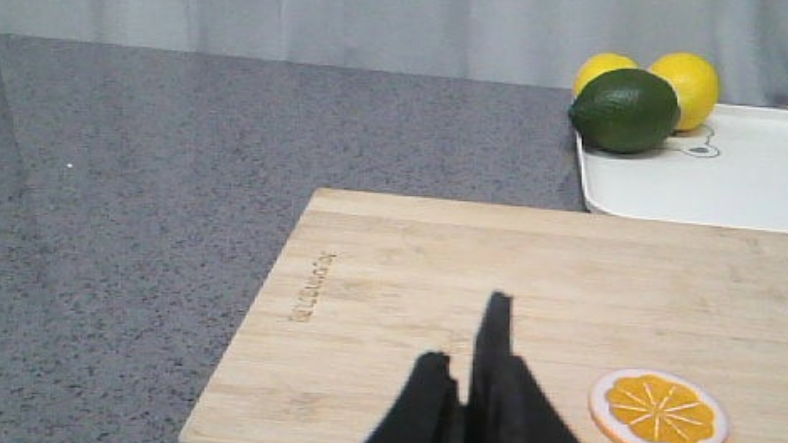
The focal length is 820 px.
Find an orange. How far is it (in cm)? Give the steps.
Pixel: (651, 413)
Opposite edges: (590, 393), (726, 438)
Size in pixels = √((726 - 590)² + (438 - 393)²) = 143 px
Physical size ≈ 5.9 cm
Depth = focal length · physical size / size in pixels = 820 · 5.9 / 143 = 33.8 cm
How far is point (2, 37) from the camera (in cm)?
83.9
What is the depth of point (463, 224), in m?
0.515
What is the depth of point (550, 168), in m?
0.652
